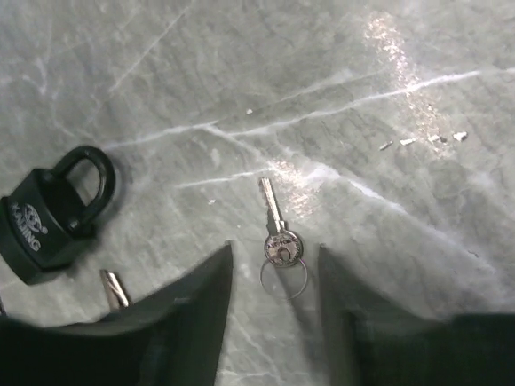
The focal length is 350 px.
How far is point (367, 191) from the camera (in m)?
0.153
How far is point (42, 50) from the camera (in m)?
0.221
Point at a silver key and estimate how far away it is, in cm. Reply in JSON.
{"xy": [274, 208], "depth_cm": 16.9}
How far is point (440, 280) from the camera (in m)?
0.144
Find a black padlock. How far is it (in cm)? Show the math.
Position in the image: (44, 221)
Edges: (26, 176), (88, 244)
Apparent span = √((88 − 26)² + (244 − 176)²) = 92 px
Real span ≈ 5.2 cm
Distance from the camera = focal length × real span / apparent span = 350 × 5.2 / 92 = 19.8 cm
